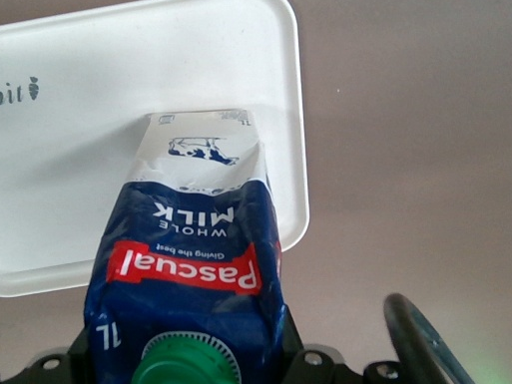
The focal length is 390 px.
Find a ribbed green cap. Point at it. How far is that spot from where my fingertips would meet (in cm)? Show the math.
Where the fingertips would meet: at (192, 319), depth ≈ 16.4 cm
Ribbed green cap: at (183, 379), depth ≈ 10.8 cm
Ahead = object depth - fingertip depth = 10.8 - 16.4 = -5.6 cm
Right of the fingertips ≈ 0.1 cm
Down from the fingertips ≈ -0.3 cm
Distance = √(ahead² + right² + down²) = √((-5.6)² + 0.1² + (-0.3)²) = 5.6 cm
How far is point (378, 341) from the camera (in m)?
0.421
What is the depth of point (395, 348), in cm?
10.3
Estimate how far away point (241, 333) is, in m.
0.114
